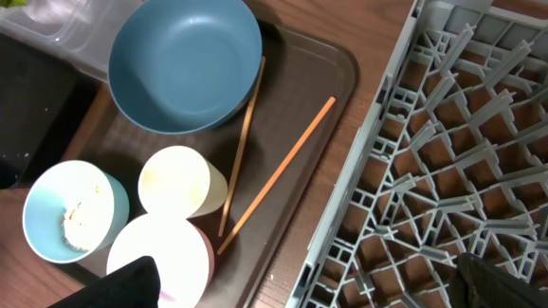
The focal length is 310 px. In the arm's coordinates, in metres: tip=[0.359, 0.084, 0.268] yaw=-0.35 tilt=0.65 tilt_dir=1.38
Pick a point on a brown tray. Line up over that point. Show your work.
Brown tray: pixel (310, 66)
Where the gripper would land: (328, 250)
Offset right in the image ≈ -0.021 m
Offset up in the image ≈ 0.234 m
Image right, in the arm's axes = (cos(yaw), sin(yaw)) = (cos(-0.35), sin(-0.35)) = (0.939, -0.343)
Image up, in the arm's axes = (-sin(yaw), cos(yaw)) = (0.343, 0.939)
Move = offset right * image right + offset up * image up = -0.021 * (0.939, -0.343) + 0.234 * (0.343, 0.939) = (0.061, 0.227) m
Goal = tip + move = (0.359, 0.084) + (0.061, 0.227) = (0.420, 0.311) m
Length of the move = sqrt(0.061^2 + 0.227^2) = 0.235 m
Lined up before the move (within 0.02 m)? 0.235 >= 0.02, so no
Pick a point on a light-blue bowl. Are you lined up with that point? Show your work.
Light-blue bowl: pixel (68, 183)
Where the gripper would land: (328, 250)
Offset right in the image ≈ -0.331 m
Offset up in the image ≈ 0.078 m
Image right, in the arm's axes = (cos(yaw), sin(yaw)) = (cos(-0.35), sin(-0.35)) = (0.939, -0.343)
Image up, in the arm's axes = (-sin(yaw), cos(yaw)) = (0.343, 0.939)
Move = offset right * image right + offset up * image up = -0.331 * (0.939, -0.343) + 0.078 * (0.343, 0.939) = (-0.284, 0.187) m
Goal = tip + move = (0.359, 0.084) + (-0.284, 0.187) = (0.075, 0.271) m
Length of the move = sqrt((-0.284)^2 + 0.187^2) = 0.340 m
Lined up (within 0.02 m)? 0.340 >= 0.02, so no
